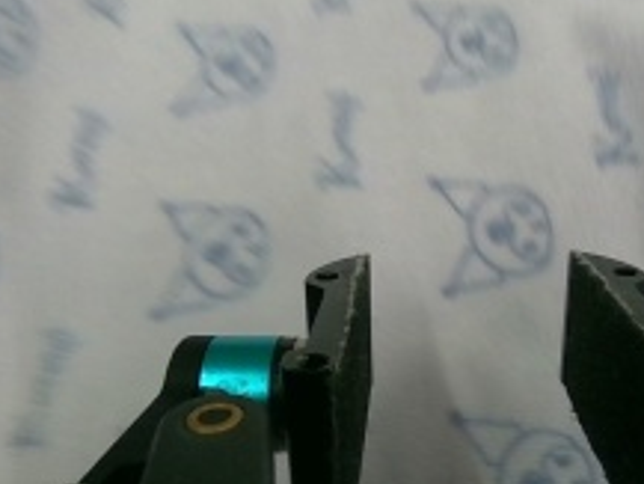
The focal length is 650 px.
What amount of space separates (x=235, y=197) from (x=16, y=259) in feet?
0.165

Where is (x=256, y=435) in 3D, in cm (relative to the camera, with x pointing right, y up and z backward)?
(-0.6, -1.9, -6.4)

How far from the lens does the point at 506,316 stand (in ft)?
0.407

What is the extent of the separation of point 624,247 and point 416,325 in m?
0.046

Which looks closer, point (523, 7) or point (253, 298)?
point (253, 298)

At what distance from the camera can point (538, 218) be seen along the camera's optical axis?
0.435 feet

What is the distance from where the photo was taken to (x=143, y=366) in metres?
0.132

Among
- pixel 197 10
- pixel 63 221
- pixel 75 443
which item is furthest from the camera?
pixel 197 10

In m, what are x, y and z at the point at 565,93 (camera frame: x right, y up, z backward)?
(0.057, 0.034, -0.146)

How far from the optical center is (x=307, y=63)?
6.44 inches

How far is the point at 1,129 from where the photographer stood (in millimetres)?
171

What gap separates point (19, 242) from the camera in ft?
0.505

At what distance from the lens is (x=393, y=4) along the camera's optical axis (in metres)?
0.168

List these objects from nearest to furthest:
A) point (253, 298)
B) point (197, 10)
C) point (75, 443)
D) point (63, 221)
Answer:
point (75, 443) < point (253, 298) < point (63, 221) < point (197, 10)

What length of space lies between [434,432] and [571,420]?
2.5cm

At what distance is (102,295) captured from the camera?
143 millimetres

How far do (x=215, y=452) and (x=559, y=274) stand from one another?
88mm

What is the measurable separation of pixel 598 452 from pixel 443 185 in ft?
0.238

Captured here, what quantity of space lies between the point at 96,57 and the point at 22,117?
24mm

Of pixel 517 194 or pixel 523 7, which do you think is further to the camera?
pixel 523 7

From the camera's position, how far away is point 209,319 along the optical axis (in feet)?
0.442

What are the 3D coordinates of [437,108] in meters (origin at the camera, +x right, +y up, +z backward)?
(0.027, 0.031, -0.150)
